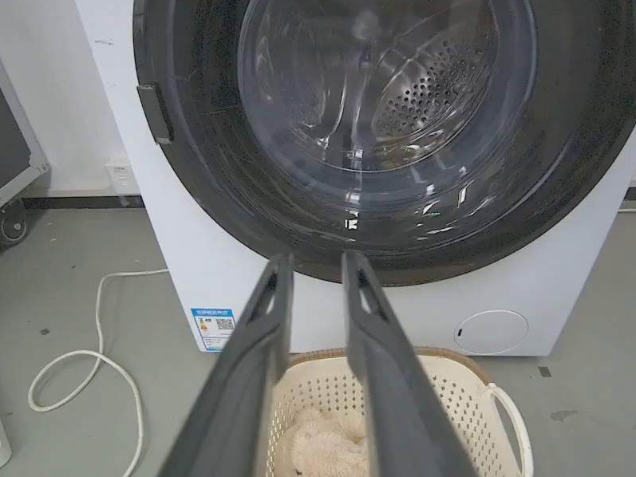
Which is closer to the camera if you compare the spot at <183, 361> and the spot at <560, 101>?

the spot at <560, 101>

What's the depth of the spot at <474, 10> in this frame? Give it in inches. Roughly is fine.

16in

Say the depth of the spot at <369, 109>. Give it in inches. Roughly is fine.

19in

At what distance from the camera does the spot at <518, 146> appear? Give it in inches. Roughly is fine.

16in

